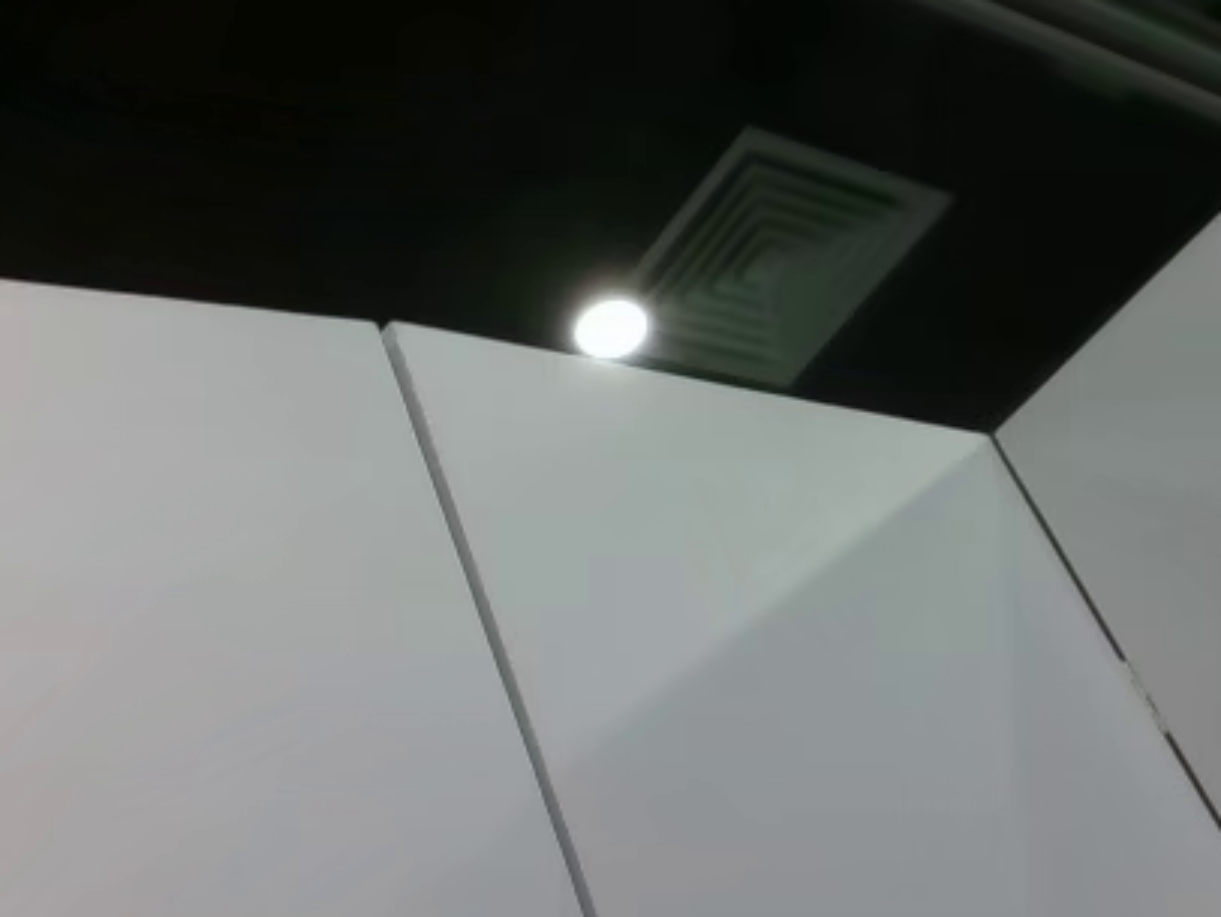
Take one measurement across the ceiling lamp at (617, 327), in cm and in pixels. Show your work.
Physical size ≈ 11.6 cm
Opposite edges: (572, 327), (648, 327)
Apparent size = 648 - 572 = 76 px
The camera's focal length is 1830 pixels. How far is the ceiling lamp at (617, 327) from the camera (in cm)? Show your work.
Distance = focal length * physical size / apparent size = 1830 * 11.6 / 76 = 279.3 cm
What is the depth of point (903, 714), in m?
0.784
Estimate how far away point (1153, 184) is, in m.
2.910
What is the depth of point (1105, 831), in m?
0.809
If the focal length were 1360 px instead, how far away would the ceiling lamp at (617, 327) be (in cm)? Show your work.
Distance = focal length * physical size / apparent size = 1360 * 11.6 / 76 = 207.6 cm
